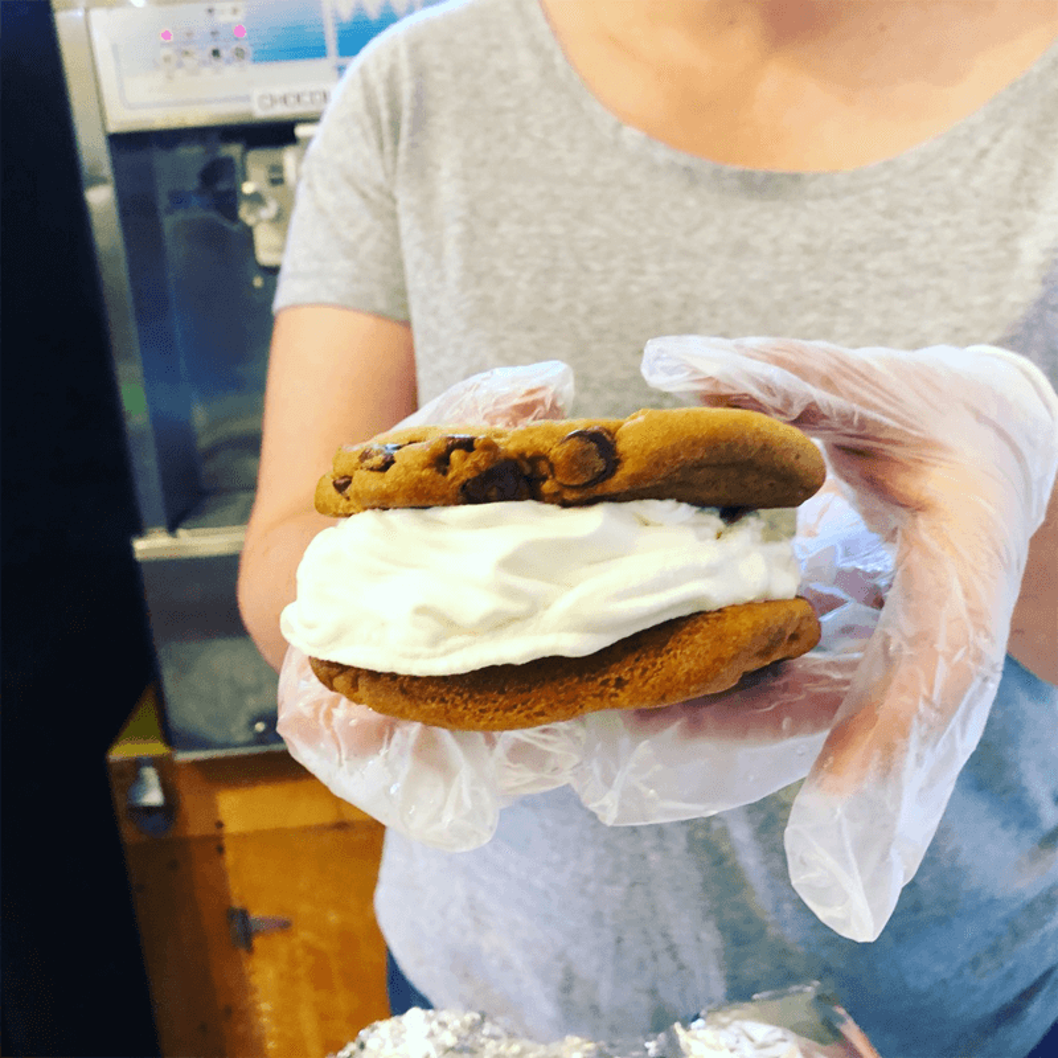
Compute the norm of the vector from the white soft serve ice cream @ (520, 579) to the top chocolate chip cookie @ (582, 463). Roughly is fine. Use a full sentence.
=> The 3D distance between the white soft serve ice cream @ (520, 579) and the top chocolate chip cookie @ (582, 463) comes to 26 millimetres.
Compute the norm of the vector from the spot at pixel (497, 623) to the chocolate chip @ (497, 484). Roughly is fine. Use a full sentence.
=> The 3D distance between the spot at pixel (497, 623) and the chocolate chip @ (497, 484) comes to 27 millimetres.
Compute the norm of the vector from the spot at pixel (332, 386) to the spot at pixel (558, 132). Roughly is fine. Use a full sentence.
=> The 3D distance between the spot at pixel (332, 386) and the spot at pixel (558, 132) comes to 92 millimetres.
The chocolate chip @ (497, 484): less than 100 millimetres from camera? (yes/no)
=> No.
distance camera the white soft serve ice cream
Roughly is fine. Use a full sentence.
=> From where the picture was taken, the white soft serve ice cream is about 238 millimetres away.
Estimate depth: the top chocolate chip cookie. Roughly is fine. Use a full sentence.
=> The distance from the camera to the top chocolate chip cookie comes out to 229 millimetres.
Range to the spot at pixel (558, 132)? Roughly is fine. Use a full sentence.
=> The z-distance from the camera to the spot at pixel (558, 132) is 332 millimetres.
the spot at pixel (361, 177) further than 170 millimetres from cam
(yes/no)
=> Yes.
